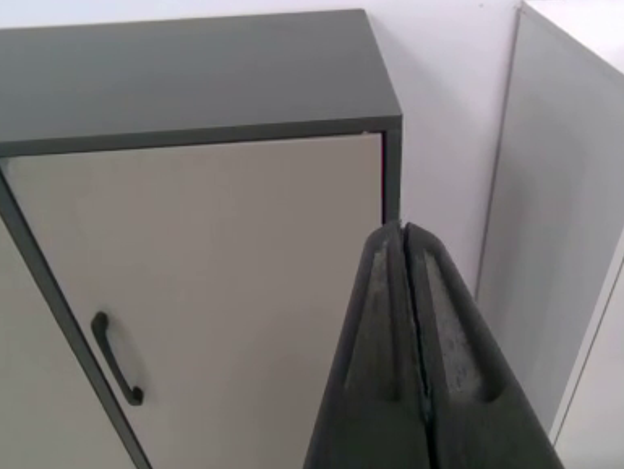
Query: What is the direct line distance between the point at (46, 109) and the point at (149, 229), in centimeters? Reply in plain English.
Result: The distance separating the point at (46, 109) and the point at (149, 229) is roughly 9 cm.
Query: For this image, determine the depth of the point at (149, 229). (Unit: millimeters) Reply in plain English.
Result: The range from the camera to the point at (149, 229) is 347 mm.
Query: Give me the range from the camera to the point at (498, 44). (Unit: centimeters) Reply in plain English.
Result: In camera coordinates, the point at (498, 44) has a depth of 55 cm.
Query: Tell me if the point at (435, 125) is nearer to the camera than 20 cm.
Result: No
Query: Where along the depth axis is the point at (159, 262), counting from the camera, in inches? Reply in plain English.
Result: The z-distance from the camera to the point at (159, 262) is 14 in.
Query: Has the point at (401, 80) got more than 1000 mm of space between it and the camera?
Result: No
